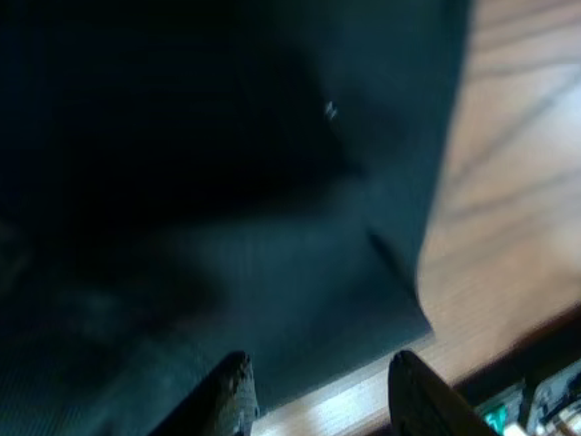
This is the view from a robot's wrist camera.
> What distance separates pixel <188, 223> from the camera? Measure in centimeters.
14.4 centimeters
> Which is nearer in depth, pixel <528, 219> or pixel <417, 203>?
pixel <417, 203>
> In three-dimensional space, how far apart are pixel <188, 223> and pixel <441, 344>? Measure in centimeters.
17.5 centimeters
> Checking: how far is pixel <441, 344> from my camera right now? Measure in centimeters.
24.8 centimeters
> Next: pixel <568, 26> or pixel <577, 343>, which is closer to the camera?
pixel <568, 26>
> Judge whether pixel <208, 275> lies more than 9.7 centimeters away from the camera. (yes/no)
yes
